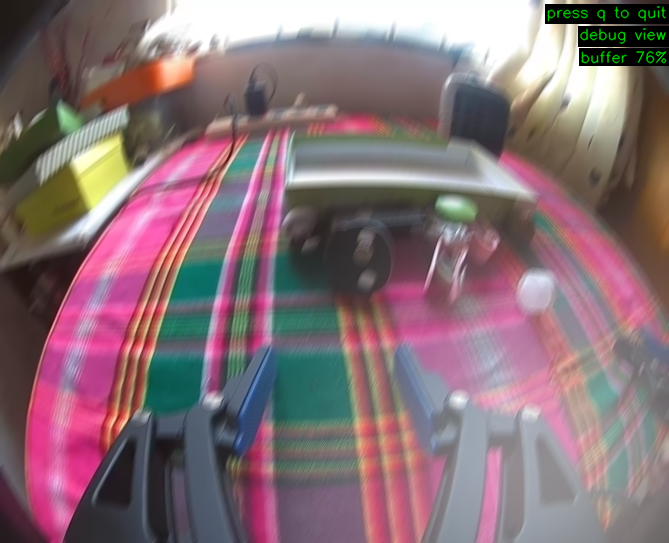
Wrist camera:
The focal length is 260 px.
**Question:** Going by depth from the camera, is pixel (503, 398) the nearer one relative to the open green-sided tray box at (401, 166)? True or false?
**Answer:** True

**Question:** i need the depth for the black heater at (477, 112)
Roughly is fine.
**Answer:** 0.27 m

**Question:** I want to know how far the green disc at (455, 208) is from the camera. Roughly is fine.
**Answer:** 0.16 m

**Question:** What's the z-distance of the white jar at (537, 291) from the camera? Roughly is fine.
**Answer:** 0.13 m

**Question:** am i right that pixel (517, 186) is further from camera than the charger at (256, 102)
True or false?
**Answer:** False

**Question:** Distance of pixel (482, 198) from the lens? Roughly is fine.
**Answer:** 0.18 m

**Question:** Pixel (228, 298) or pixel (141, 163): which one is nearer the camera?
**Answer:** Pixel (228, 298)

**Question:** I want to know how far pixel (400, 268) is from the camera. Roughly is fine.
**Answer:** 0.17 m

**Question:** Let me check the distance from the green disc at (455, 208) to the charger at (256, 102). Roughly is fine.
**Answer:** 0.43 m

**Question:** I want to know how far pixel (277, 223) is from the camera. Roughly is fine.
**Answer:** 0.20 m

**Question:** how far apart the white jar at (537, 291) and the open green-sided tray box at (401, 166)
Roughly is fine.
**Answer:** 0.21 m

